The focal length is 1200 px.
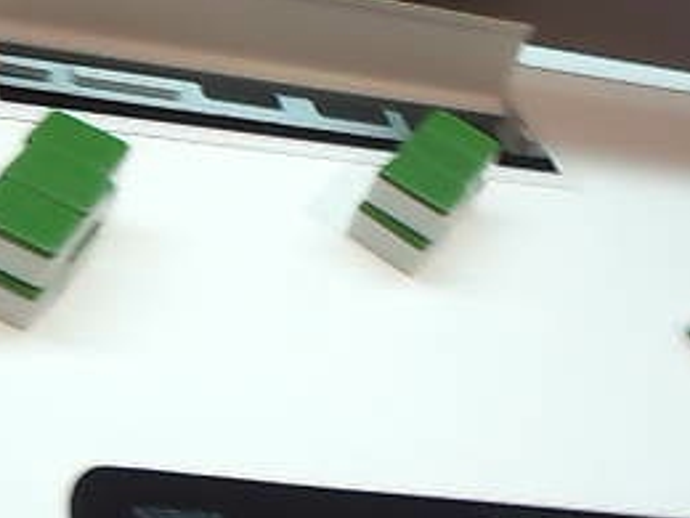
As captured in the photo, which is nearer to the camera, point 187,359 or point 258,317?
point 187,359

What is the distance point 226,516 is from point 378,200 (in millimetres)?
222

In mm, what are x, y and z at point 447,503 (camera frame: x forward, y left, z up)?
(531, -43, -103)

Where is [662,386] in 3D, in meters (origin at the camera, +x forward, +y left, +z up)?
(0.663, -0.165, -0.066)

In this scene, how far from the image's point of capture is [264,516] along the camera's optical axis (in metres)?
0.48

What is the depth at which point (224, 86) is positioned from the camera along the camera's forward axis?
2.440 feet

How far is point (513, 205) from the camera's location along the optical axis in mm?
756

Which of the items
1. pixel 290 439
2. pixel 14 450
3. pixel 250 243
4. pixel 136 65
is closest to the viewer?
pixel 14 450

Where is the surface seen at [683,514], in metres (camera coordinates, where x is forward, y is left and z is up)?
(0.590, -0.155, -0.117)

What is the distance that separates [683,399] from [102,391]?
32.0cm

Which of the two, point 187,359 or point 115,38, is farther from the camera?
point 115,38

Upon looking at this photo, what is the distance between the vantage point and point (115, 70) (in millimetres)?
711

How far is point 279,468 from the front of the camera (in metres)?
0.51

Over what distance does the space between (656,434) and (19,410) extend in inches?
12.69

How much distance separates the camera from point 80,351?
1.695ft

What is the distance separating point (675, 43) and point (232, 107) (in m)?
0.39

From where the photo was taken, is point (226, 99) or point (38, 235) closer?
point (38, 235)

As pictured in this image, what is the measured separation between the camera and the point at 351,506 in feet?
1.66

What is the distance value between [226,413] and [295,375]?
4.7cm

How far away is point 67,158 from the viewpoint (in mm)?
544

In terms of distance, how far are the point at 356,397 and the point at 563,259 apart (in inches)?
8.45

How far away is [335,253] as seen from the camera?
25.45 inches

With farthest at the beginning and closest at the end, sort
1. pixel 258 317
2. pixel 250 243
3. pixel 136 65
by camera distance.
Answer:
1. pixel 136 65
2. pixel 250 243
3. pixel 258 317
